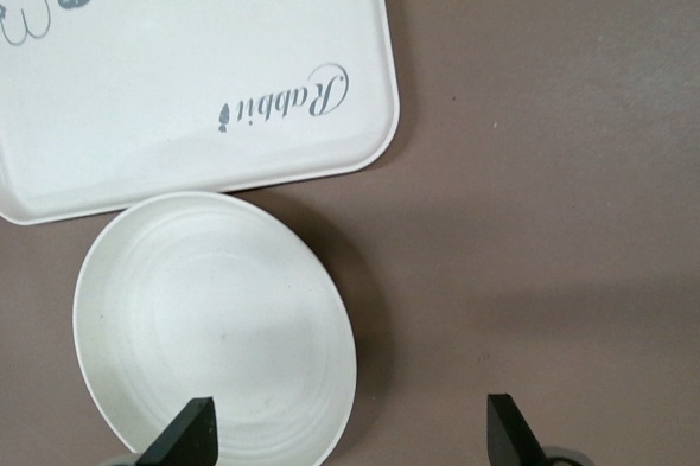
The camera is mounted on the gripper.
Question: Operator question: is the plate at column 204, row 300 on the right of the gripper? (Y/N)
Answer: N

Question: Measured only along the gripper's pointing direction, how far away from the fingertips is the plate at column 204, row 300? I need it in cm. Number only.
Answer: 14.2

